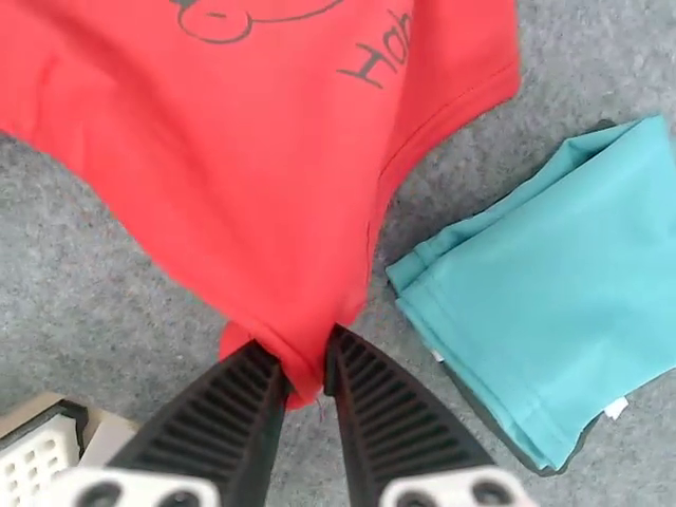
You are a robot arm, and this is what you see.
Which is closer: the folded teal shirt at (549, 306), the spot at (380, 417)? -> spot at (380, 417)
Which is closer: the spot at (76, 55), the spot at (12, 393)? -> spot at (76, 55)
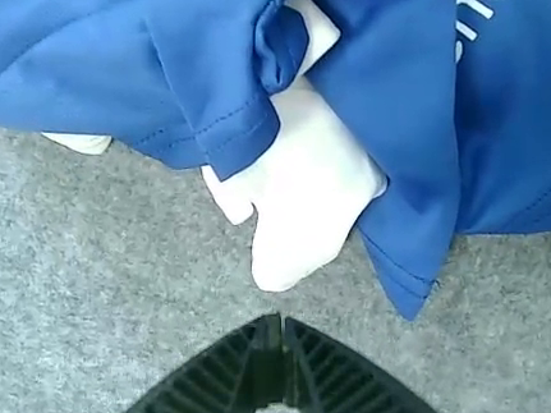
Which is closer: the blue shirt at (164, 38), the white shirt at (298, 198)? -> blue shirt
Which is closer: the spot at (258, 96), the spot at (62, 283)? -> spot at (258, 96)
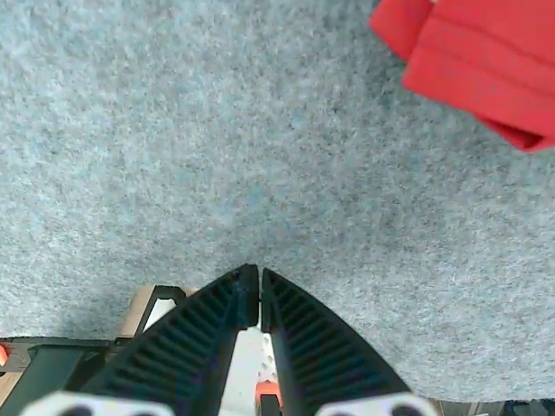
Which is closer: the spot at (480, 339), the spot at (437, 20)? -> spot at (437, 20)
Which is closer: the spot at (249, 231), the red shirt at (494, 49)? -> red shirt at (494, 49)
